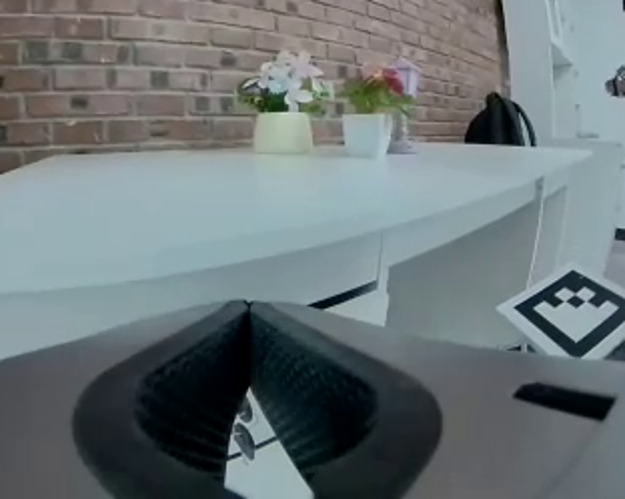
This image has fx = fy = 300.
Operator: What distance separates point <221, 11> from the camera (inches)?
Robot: 22.5 inches
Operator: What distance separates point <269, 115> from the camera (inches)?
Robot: 20.1 inches
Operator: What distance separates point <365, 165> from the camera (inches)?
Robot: 15.7 inches
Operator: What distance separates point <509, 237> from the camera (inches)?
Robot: 26.2 inches
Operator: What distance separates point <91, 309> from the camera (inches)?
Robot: 5.8 inches
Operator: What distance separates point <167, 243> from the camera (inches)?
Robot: 4.5 inches
